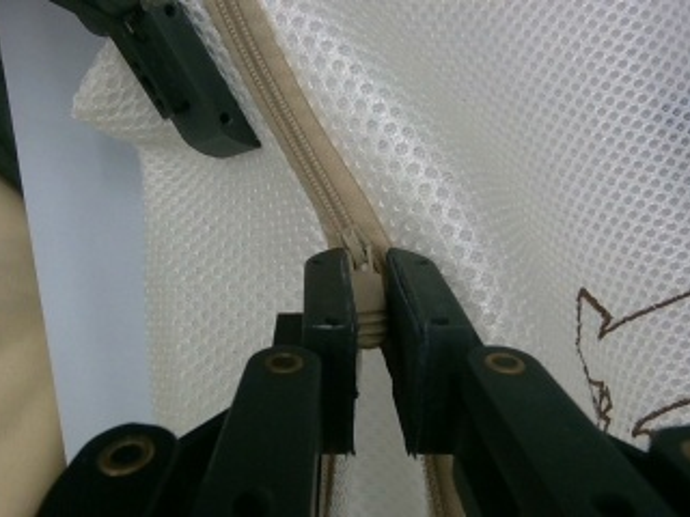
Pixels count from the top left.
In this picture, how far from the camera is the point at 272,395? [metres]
About 0.062 metres from the camera.

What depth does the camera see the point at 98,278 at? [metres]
0.174 metres, roughly.

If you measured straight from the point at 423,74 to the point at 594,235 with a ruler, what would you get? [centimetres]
Roughly 8.8 centimetres in a straight line.

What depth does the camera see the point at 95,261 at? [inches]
That's 6.9 inches.

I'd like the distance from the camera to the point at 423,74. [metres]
Estimated at 0.185 metres.

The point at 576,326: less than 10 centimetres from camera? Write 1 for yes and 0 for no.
0

